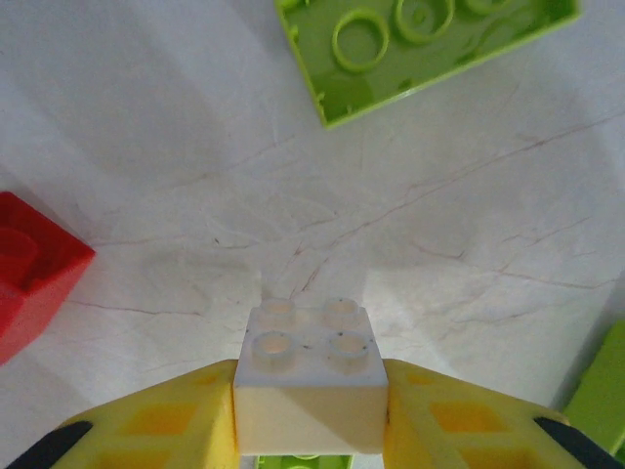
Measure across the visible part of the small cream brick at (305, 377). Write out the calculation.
Actual size ~ 3.1 cm
Endpoints: (235, 377), (386, 377)
Size in pixels = 386 - 235 = 151 px
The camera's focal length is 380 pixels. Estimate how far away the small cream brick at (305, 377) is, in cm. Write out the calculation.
Depth = focal length * actual size / size in pixels = 380 * 3.1 / 151 = 7.8 cm
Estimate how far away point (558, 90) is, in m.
0.104
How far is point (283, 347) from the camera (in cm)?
8.4
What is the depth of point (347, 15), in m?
0.088
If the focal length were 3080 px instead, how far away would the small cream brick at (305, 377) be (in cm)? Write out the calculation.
Depth = focal length * actual size / size in pixels = 3080 * 3.1 / 151 = 63.2 cm
